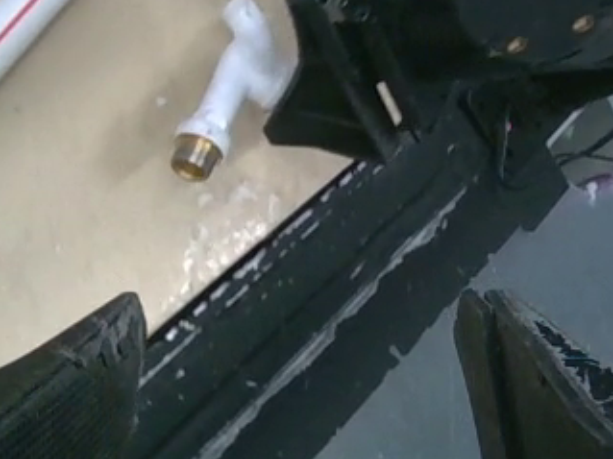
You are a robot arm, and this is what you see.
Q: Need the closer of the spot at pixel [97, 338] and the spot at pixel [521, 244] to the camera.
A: the spot at pixel [97, 338]
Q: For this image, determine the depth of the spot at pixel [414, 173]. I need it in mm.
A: ~542 millimeters
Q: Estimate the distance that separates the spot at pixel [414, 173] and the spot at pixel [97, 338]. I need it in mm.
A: ~441 millimeters
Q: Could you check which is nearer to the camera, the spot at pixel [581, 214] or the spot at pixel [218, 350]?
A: the spot at pixel [218, 350]
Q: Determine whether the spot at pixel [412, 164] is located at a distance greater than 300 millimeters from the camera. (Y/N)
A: Y
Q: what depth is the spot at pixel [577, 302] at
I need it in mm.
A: ~609 millimeters
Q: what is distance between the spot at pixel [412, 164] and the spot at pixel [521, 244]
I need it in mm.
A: ~108 millimeters
